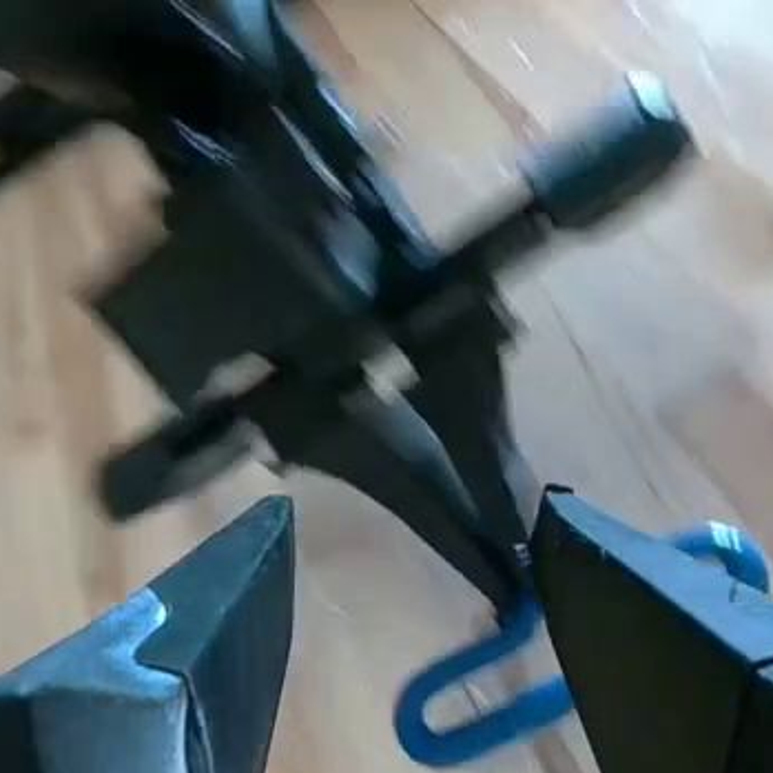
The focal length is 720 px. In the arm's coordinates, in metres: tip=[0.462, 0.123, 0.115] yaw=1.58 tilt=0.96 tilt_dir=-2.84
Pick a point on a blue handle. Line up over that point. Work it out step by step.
Blue handle: pixel (439, 749)
Spot straight below the gripper: (557, 675)
Error right in the picture ≈ -0.029 m
Error up in the picture ≈ -0.022 m
Picture right, in the arm's axes = (cos(yaw), sin(yaw)) = (cos(1.58), sin(1.58)) = (-0.009, 1.000)
Picture up, in the arm's axes = (-sin(yaw), cos(yaw)) = (-1.000, -0.009)
Move = error right × picture right + error up × picture up = -0.029 × (-0.009, 1.000) + (-0.022) × (-1.000, -0.009) = (0.022, -0.029) m
Goal = tip + move = (0.462, 0.123) + (0.022, -0.029) = (0.484, 0.094) m
Distance to move = √(0.022² + (-0.029)²) = 0.036 m
Lined up before moving (within 0.02 m)? 0.036 ≥ 0.02, so no
